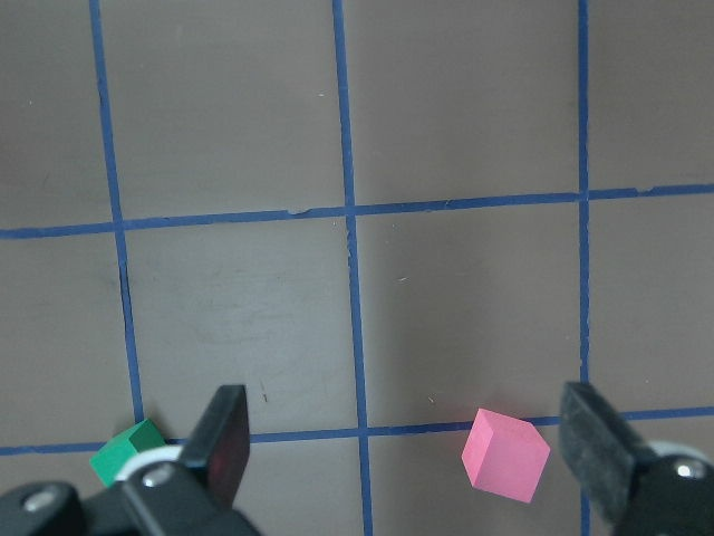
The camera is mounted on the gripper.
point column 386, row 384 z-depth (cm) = 56
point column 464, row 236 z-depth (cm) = 54
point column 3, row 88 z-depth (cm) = 52
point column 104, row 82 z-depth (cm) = 52
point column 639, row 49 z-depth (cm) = 51
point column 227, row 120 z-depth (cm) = 52
